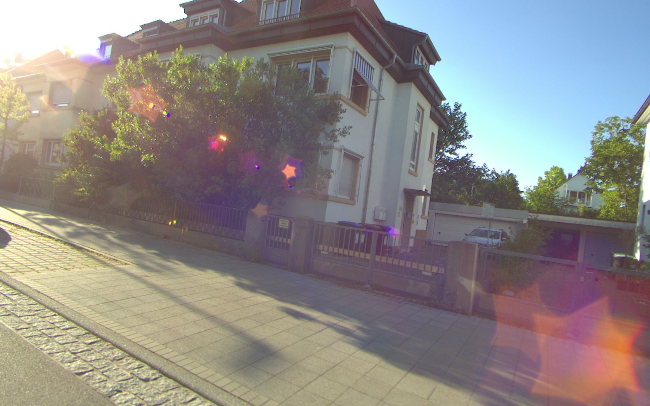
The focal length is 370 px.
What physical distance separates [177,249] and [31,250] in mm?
2811

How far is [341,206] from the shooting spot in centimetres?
1196

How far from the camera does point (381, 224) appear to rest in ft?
48.9

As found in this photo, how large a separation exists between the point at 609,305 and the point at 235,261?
8730mm

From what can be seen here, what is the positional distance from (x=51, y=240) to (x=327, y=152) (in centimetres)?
685

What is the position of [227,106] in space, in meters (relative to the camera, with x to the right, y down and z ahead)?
(-2.45, -2.33, 9.24)

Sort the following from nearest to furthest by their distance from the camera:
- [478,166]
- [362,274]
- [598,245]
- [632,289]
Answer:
[362,274]
[632,289]
[598,245]
[478,166]

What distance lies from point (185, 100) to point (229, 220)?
3595mm

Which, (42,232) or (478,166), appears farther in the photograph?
(478,166)

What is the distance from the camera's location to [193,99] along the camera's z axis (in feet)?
29.1

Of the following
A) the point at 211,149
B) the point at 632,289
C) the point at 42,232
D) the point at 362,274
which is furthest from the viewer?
the point at 632,289

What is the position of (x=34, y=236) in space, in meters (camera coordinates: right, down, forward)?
(-6.88, 0.76, 8.61)

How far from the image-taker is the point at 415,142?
53.6 ft

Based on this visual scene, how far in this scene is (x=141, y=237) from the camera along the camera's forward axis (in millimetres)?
9968

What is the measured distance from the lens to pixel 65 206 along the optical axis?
13557 mm

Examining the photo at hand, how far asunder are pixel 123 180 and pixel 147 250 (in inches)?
177

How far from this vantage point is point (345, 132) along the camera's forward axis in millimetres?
9590

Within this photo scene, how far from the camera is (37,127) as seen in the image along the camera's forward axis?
2223 cm

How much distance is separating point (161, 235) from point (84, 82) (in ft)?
43.8

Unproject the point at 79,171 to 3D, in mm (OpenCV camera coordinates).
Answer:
(-8946, -1087, 13277)

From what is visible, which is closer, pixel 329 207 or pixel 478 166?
pixel 329 207

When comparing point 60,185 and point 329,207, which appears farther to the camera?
point 60,185

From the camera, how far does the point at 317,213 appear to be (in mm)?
11346
